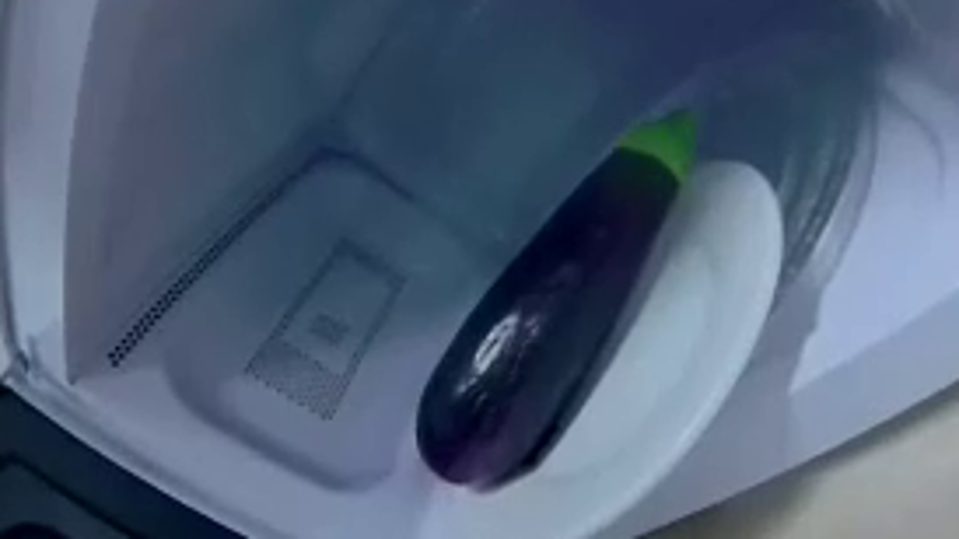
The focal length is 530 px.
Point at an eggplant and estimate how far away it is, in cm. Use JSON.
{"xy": [523, 365], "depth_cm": 15.8}
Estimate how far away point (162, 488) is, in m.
0.19
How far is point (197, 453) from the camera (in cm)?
20.2
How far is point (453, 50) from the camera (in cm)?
31.9
